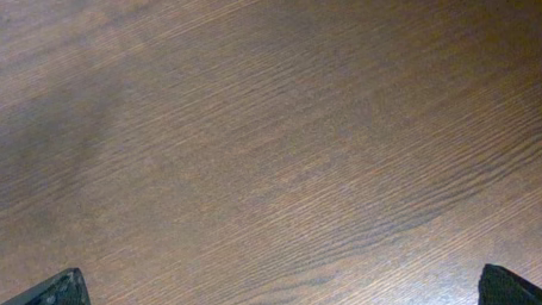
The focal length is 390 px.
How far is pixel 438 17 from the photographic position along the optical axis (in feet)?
1.355

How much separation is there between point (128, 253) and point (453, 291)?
0.284 m

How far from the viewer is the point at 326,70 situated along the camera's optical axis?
38.8 centimetres

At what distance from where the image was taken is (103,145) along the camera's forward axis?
1.167 ft

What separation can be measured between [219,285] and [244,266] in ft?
0.085

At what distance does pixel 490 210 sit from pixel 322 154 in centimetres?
16.5

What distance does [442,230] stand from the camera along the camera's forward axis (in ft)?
1.148

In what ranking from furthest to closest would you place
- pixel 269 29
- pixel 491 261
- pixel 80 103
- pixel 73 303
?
pixel 269 29 → pixel 80 103 → pixel 491 261 → pixel 73 303

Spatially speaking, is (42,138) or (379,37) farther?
(379,37)

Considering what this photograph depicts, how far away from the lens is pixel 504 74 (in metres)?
0.398

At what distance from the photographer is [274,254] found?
337mm

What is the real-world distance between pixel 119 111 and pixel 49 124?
6.5cm

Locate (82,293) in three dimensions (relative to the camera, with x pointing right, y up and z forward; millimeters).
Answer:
(-46, -35, 95)

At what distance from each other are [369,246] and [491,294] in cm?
26.1

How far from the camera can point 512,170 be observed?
1.210 ft

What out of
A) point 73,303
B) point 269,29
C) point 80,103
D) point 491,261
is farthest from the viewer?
point 269,29

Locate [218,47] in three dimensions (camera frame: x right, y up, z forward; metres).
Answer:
(-0.053, 0.107, 0.390)

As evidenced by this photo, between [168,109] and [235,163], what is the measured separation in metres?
0.084

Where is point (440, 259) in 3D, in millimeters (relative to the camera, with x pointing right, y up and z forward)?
(151, -95, 343)

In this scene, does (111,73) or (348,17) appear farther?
(348,17)

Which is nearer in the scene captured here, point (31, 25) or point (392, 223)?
point (392, 223)

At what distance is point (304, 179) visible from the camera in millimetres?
356

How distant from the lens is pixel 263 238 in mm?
340
